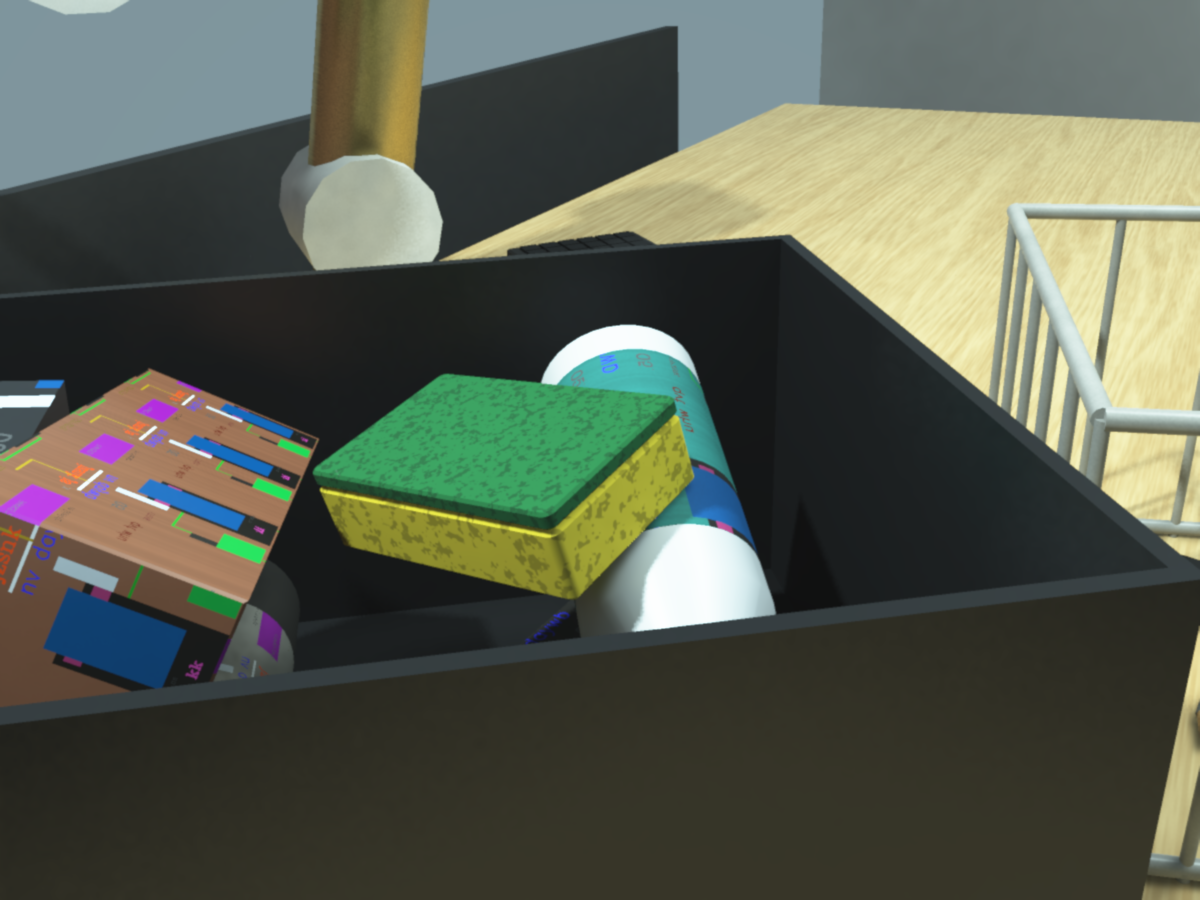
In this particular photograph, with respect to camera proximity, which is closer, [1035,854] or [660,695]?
[660,695]

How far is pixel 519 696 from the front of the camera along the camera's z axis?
9.56 inches

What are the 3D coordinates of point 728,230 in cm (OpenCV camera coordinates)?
(12.9, -22.1, 120.2)

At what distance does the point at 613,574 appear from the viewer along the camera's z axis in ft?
1.227

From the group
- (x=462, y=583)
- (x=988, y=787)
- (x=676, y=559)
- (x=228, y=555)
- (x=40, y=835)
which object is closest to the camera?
(x=40, y=835)

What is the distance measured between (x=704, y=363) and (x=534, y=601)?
0.140m

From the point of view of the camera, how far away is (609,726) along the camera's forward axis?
0.250 metres

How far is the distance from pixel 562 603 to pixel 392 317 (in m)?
0.160

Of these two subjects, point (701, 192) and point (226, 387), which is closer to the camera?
point (226, 387)

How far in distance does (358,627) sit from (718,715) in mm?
335

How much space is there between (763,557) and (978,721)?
0.324 metres

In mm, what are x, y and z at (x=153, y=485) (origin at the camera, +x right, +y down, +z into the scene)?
(-124, 10, 330)

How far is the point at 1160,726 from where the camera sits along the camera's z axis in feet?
0.903

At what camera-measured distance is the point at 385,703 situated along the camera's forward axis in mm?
238

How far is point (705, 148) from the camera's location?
5.215 ft

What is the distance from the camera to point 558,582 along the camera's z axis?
350mm

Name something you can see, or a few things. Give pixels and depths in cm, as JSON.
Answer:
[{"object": "sponge", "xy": [509, 479], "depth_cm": 36.0}]

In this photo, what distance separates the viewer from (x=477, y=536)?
362 millimetres
